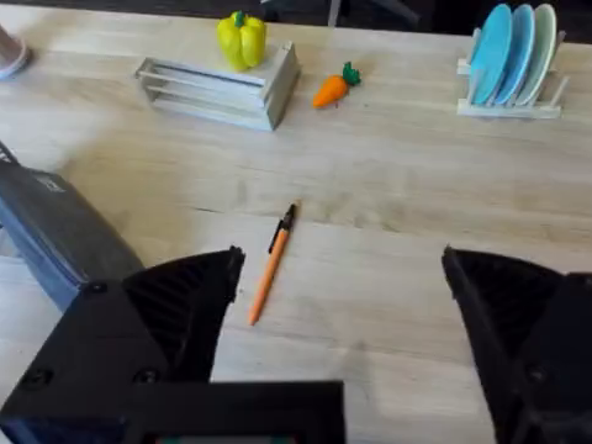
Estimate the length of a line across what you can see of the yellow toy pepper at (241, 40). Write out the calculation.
Physical size ≈ 5.4 cm
Edge pixels: (218, 40), (265, 40)
Apparent size = 265 - 218 = 47 px
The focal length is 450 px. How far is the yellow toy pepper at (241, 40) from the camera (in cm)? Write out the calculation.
Distance = focal length * physical size / apparent size = 450 * 5.4 / 47 = 51.7 cm
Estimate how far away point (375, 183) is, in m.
0.554
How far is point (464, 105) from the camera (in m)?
0.581
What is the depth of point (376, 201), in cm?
54.4
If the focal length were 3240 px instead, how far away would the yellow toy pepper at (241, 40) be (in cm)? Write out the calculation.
Distance = focal length * physical size / apparent size = 3240 * 5.4 / 47 = 372.3 cm
